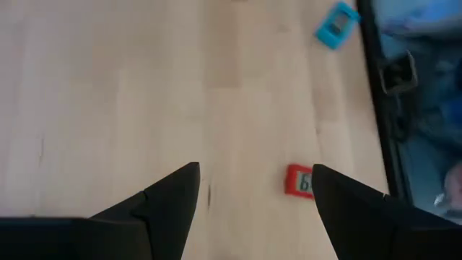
The gap between the jaw tips and the small blue block at 334,31 is about 29.1 cm.
The red clock at 299,175 lies to the gripper's right.
To be level with the red clock at 299,175, the gripper must still advance 13.8 cm.
In this camera frame, the fingers aim at the red clock at 299,175 once they move down.
